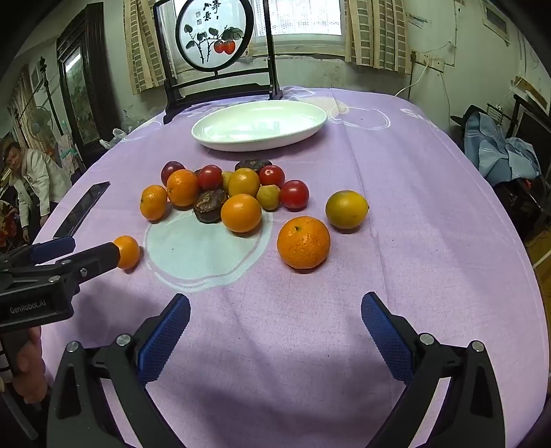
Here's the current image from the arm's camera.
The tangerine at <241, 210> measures 3.6 cm across.
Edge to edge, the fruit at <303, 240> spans 4.2 cm.
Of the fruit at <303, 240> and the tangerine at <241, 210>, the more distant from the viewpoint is the tangerine.
